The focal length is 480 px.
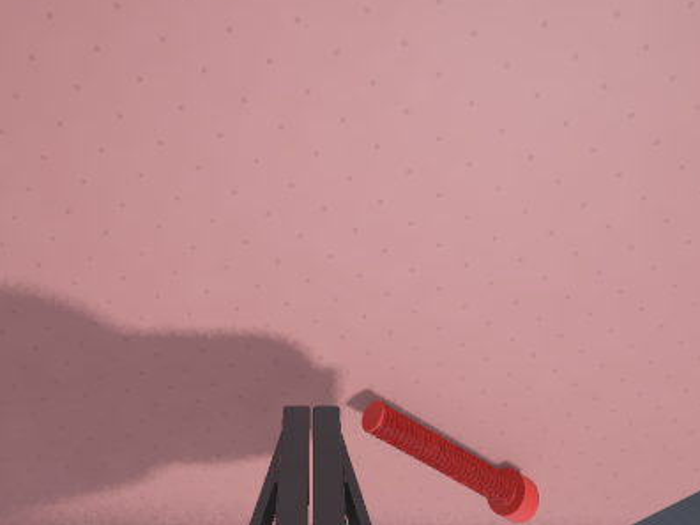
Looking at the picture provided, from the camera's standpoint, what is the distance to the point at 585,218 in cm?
11.8

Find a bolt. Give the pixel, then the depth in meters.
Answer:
(455, 462), 0.150 meters

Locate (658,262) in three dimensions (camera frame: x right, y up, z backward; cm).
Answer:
(7.8, 0.0, -12.6)

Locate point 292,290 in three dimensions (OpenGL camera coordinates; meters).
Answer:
(-0.016, -0.007, -0.126)

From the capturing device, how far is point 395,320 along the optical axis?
13.3 cm

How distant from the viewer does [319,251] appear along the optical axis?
12.0 cm

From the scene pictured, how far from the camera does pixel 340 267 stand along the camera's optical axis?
0.403ft

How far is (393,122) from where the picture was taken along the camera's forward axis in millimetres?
103

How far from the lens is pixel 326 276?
124 mm

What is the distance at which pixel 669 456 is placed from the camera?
170mm

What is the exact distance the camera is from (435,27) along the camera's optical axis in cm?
9.4

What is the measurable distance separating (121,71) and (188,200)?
31 mm
